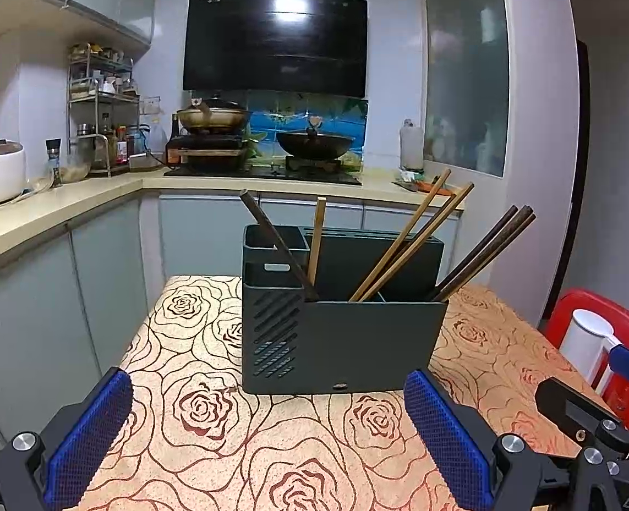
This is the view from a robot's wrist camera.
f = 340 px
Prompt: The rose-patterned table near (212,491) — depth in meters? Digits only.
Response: 0.213

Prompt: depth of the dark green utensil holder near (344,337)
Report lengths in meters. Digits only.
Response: 0.323

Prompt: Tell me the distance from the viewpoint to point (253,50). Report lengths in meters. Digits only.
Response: 1.343

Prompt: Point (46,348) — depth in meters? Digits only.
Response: 0.580

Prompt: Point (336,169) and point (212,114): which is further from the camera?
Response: point (336,169)

